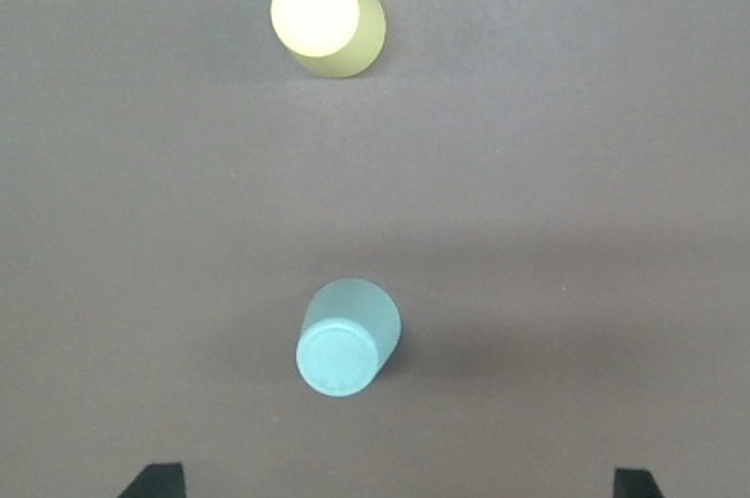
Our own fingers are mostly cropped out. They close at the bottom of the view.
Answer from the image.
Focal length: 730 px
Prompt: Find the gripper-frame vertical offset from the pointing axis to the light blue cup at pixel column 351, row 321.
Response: It's 1.8 in down.

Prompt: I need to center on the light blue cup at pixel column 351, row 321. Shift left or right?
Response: Should be left.

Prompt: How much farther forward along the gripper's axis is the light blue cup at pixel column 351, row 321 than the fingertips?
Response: 12.8 in forward.

